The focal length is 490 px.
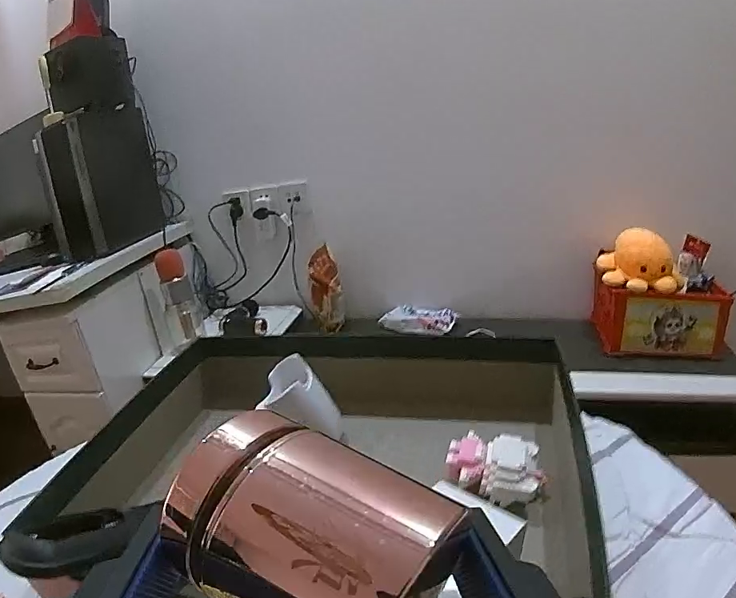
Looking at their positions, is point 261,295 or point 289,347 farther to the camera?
point 261,295

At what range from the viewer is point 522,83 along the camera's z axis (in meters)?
1.055

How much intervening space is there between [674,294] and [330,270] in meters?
0.829

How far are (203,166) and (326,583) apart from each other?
135.0 cm

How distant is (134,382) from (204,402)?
0.810m

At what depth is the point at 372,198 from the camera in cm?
122.8

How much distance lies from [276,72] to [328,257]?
503 millimetres

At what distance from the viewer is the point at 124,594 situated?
6.4 centimetres

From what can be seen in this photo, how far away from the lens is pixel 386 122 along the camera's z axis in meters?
1.154

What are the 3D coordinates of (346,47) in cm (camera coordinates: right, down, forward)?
(-3.5, -62.1, 110.1)

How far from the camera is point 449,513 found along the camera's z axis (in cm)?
8.0

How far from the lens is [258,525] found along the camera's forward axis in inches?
3.04

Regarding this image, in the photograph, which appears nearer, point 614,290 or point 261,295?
point 614,290

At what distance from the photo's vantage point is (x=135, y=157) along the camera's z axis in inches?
45.37

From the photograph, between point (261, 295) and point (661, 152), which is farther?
point (261, 295)

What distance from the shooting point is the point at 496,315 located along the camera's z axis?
1.269 metres

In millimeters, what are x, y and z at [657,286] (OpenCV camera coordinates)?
(621, -53, 934)
